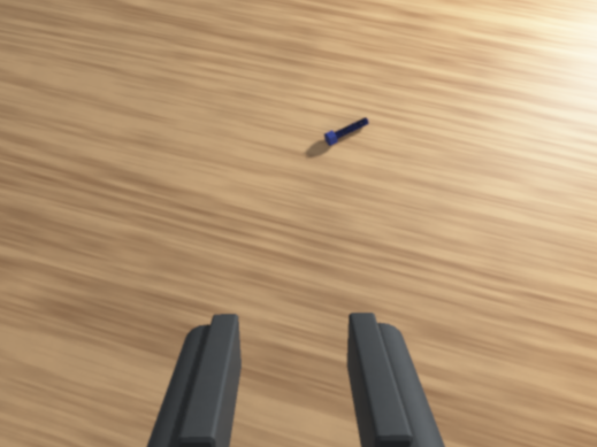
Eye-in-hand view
**How far away from the viewer does the point at 227,133 sit?
(a) 0.33 m
(b) 0.70 m
(c) 1.51 m**
a

**how far apart the point at 247,212 and the bolt seen at 344,131
(a) 0.06 m
(b) 0.09 m**
b

**From where this photo was taken, how far away is the bolt seen at 344,131?
(a) 0.54 m
(b) 0.32 m**
b

**From the camera's viewpoint, is the point at 266,113 closer in than the point at 170,339?
(a) Yes
(b) No**
b

**Which is at a greater distance from the camera, the point at 331,380 or the point at 456,106?
(a) the point at 456,106
(b) the point at 331,380**
a

**Estimate, in the real 3D scene, the distance from the point at 170,339 to the point at 456,106.
(a) 1.10 m
(b) 0.25 m
(c) 0.53 m
(d) 2.31 m**
b

**How far off is the point at 247,212 from whoever took this picture?
(a) 0.30 m
(b) 0.17 m
(c) 0.09 m**
a

